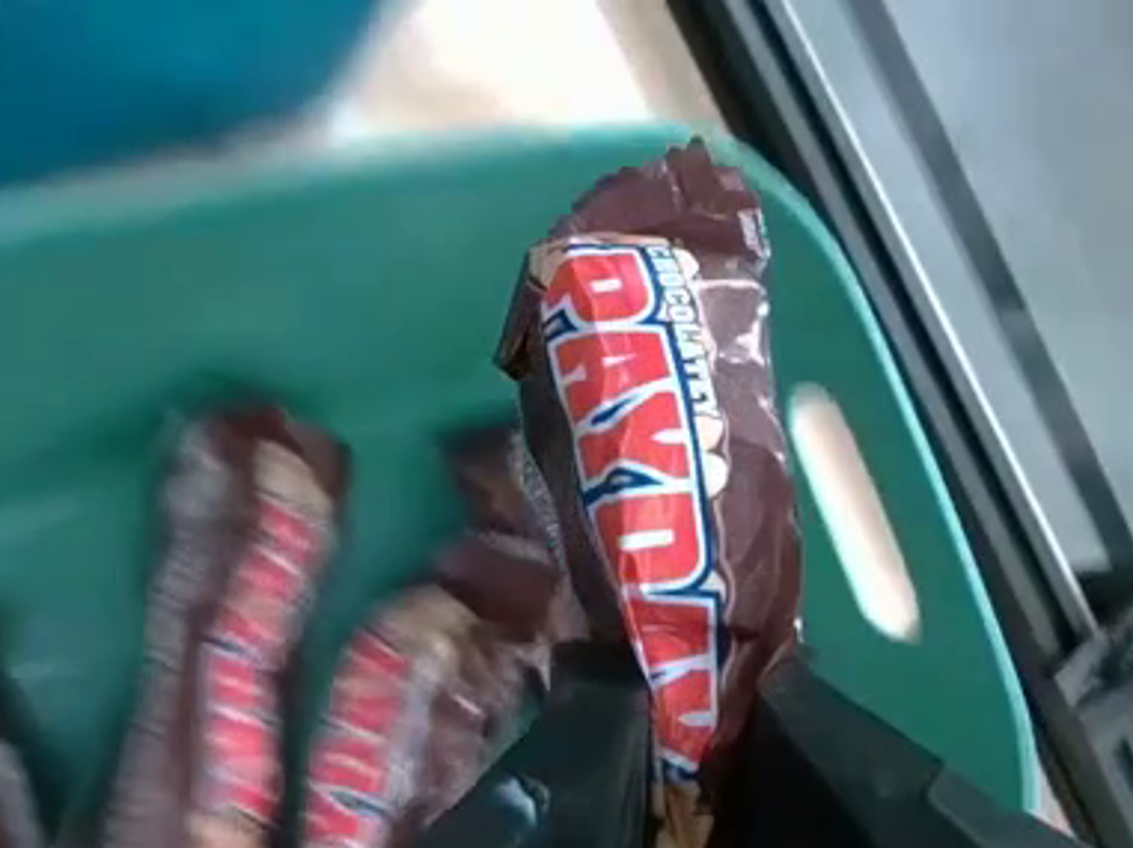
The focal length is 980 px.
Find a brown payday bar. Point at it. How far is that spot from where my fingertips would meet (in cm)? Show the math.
Where the fingertips would meet: at (708, 696), depth ≈ 10.9 cm
Brown payday bar: at (634, 346), depth ≈ 10.1 cm
Forward = object depth − fingertip depth = 10.1 − 10.9 = -0.8 cm
Right of the fingertips ≈ -0.8 cm
Down from the fingertips ≈ -3.7 cm
Straight-line distance = √(forward² + right² + down²) = √((-0.8)² + (-0.8)² + (-3.7)²) = 3.9 cm
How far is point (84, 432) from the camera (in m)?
0.166
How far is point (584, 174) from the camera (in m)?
0.156
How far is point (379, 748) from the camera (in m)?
0.170
